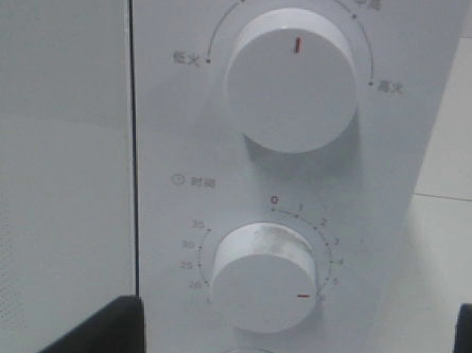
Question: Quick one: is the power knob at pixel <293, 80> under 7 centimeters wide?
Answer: yes

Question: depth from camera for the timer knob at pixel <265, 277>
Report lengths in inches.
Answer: about 6.9 inches

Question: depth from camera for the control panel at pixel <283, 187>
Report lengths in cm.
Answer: about 17.5 centimeters

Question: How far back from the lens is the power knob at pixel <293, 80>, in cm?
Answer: about 14.1 centimeters

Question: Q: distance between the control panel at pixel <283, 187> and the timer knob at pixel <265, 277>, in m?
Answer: about 0.030 meters

